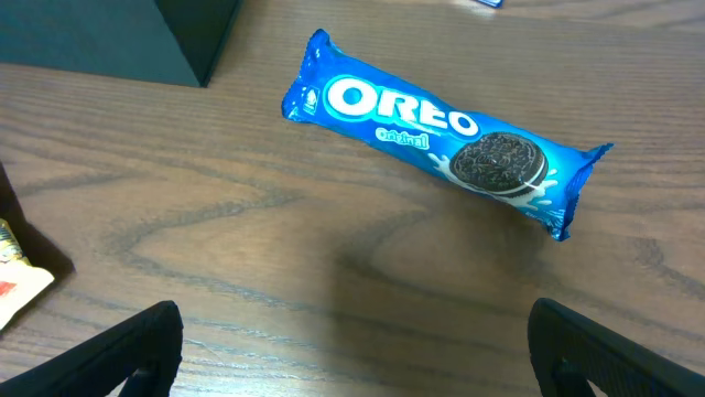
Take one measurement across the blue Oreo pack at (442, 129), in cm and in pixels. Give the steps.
True size ≈ 16.9 cm
Edges: (301, 67), (579, 190)
Apparent size = √((579 - 301)² + (190 - 67)²) = 304 px
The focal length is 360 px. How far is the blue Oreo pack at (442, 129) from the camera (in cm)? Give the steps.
Depth = focal length × true size / apparent size = 360 × 16.9 / 304 = 20.0 cm
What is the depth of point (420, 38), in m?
0.27
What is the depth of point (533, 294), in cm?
19.8
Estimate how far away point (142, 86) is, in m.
0.26
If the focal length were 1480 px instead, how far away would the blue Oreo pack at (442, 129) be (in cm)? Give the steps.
Depth = focal length × true size / apparent size = 1480 × 16.9 / 304 = 82.3 cm
